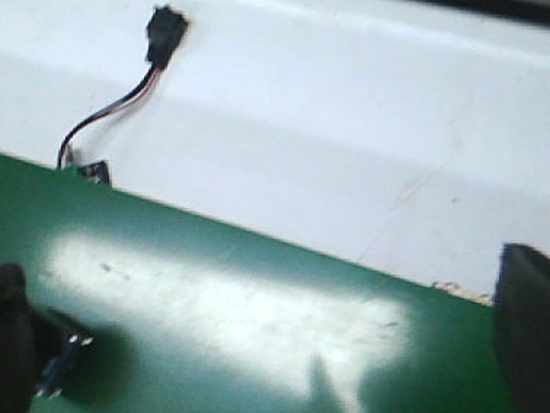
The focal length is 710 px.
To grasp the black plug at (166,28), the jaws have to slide left.
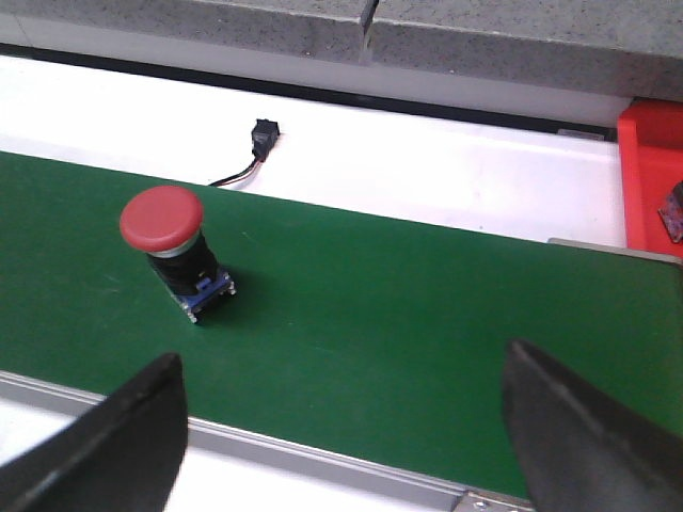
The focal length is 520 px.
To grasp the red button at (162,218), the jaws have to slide left.
